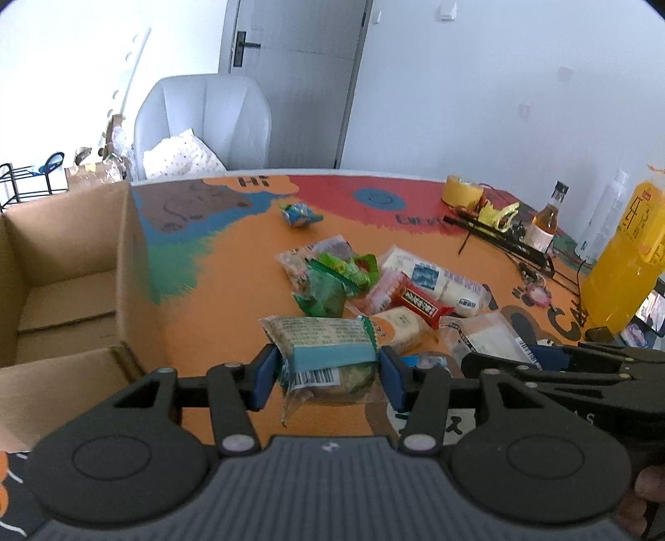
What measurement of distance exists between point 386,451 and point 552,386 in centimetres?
11.0

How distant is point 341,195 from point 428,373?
17.70 inches

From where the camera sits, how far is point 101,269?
10.43 inches

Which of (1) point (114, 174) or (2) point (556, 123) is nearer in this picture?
(2) point (556, 123)

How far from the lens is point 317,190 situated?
0.515 metres

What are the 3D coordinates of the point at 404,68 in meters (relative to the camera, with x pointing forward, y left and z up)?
(1.261, -0.376, 1.052)

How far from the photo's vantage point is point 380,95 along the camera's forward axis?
150.5cm

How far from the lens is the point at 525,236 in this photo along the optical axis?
1.628 ft

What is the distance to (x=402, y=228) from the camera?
0.459 metres

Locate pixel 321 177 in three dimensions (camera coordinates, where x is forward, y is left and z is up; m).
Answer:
(0.566, 0.016, 0.191)

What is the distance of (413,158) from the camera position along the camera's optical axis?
1.329 meters

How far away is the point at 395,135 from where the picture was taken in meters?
1.443

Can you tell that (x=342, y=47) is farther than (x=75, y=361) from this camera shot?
Yes

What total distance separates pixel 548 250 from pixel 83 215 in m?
0.752

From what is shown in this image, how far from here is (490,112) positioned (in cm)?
86.3

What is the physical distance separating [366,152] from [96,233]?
1729 millimetres

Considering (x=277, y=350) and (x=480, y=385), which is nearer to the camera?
(x=480, y=385)
